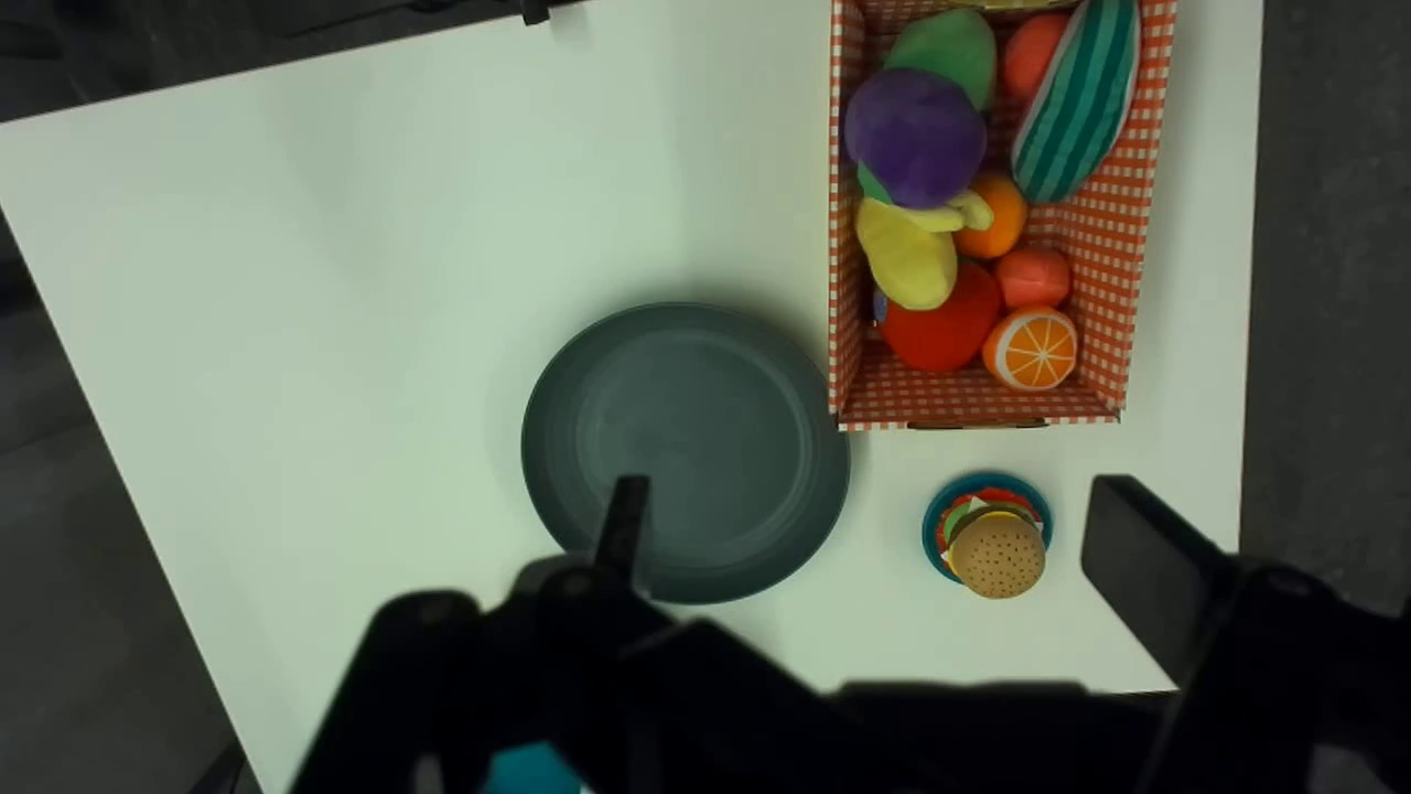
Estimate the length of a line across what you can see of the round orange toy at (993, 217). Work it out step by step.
Physical span ≈ 5.4 cm
Edge pixels: (978, 258), (1008, 177)
Apparent span = sqrt((1008 - 978)^2 + (258 - 177)^2) = 86 px
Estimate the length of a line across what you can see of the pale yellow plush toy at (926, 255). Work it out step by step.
Physical span ≈ 5.6 cm
Edge pixels: (923, 211), (931, 307)
Apparent span = sqrt((931 - 923)^2 + (307 - 211)^2) = 96 px
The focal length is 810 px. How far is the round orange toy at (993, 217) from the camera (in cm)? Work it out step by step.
Depth = focal length * physical span / apparent span = 810 * 5.4 / 86 = 50.9 cm
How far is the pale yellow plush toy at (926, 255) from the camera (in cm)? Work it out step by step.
Depth = focal length * physical span / apparent span = 810 * 5.6 / 96 = 47.2 cm
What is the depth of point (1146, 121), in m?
0.451
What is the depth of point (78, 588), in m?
1.188
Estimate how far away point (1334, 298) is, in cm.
128.2
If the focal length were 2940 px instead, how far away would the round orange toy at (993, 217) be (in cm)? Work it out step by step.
Depth = focal length * physical span / apparent span = 2940 * 5.4 / 86 = 184.6 cm
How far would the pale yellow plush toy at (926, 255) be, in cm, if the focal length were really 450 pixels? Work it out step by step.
Depth = focal length * physical span / apparent span = 450 * 5.6 / 96 = 26.2 cm
